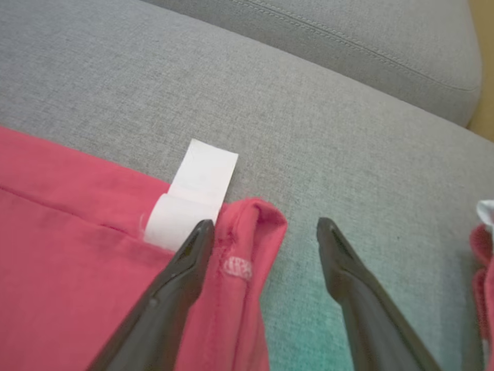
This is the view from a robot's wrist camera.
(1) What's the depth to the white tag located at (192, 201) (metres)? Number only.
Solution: 0.114
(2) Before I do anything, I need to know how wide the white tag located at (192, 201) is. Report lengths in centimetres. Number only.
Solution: 2.5
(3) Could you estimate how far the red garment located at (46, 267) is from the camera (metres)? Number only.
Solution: 0.093
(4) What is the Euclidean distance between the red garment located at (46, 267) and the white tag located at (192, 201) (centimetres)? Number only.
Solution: 5.9
